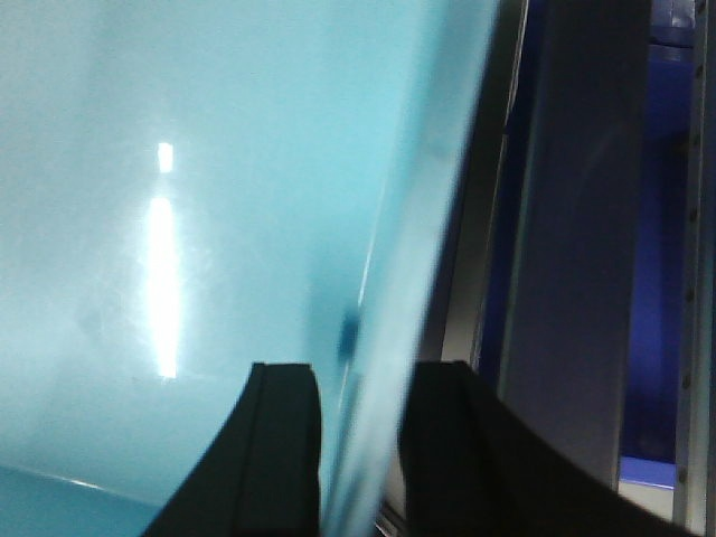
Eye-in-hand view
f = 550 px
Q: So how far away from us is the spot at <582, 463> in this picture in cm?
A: From where the picture was taken, the spot at <582, 463> is about 17.8 cm away.
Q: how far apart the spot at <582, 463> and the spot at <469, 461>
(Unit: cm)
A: The vector from the spot at <582, 463> to the spot at <469, 461> has a length of 11.9 cm.
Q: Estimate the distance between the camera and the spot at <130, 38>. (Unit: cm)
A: Along the camera's viewing axis, the spot at <130, 38> is 19.7 cm out.
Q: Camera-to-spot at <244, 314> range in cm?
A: The camera depth at the spot at <244, 314> is 19.3 cm.
